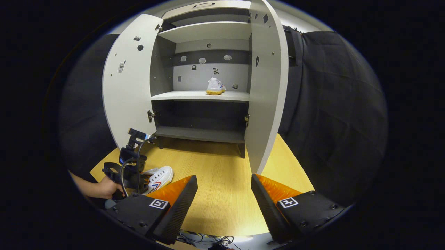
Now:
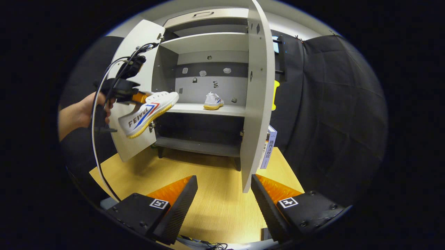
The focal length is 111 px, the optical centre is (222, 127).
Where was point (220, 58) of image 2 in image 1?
[220, 45]
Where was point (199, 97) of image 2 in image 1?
[199, 84]
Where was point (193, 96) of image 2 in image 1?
[193, 84]
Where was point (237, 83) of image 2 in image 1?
[238, 69]
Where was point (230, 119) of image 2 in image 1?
[233, 105]
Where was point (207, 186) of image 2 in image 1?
[212, 175]
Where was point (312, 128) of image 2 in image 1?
[312, 116]
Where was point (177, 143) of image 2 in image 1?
[179, 131]
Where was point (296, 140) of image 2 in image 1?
[296, 128]
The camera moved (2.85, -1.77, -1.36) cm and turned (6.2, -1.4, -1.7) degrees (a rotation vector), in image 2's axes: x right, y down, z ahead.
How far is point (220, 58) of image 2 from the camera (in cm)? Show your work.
Match in image 1: (220, 45)
Lens distortion: too large to triangulate
Depth ≈ 59.6 cm
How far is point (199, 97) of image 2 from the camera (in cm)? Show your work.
Match in image 1: (199, 84)
Lens distortion: too large to triangulate
Depth ≈ 70.4 cm
